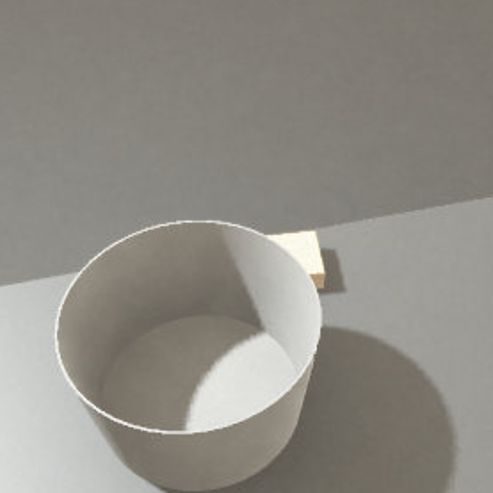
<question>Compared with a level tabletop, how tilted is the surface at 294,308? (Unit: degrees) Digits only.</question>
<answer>83</answer>
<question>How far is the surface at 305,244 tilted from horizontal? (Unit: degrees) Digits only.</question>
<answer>0</answer>
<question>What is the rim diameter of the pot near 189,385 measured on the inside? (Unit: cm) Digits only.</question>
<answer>19.0</answer>
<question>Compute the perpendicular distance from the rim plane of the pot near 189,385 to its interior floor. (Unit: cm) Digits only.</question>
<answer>10.7</answer>
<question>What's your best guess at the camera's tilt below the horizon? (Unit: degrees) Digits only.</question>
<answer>47</answer>
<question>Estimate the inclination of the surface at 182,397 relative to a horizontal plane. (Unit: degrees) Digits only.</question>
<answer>0</answer>
